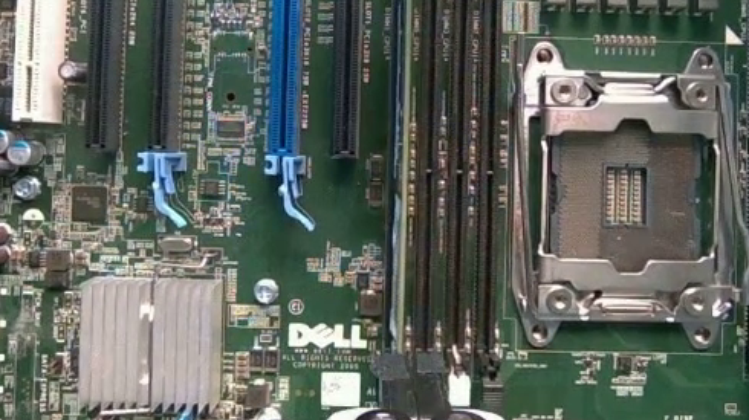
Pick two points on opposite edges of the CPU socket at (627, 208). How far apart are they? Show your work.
Physical span ≈ 8.5 cm
Opposite edges: (625, 323), (630, 72)
Apparent span = √((630 − 625)² + (323 − 72)²) = 251 px
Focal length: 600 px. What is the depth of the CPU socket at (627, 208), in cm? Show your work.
Depth = focal length × physical span ÷ apparent span = 600 × 8.5 ÷ 251 = 20.3 cm
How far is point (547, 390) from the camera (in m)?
0.205
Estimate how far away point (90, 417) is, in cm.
20.3
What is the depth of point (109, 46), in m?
0.200
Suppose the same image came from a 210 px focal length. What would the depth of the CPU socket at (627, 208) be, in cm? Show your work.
Depth = focal length × physical span ÷ apparent span = 210 × 8.5 ÷ 251 = 7.1 cm
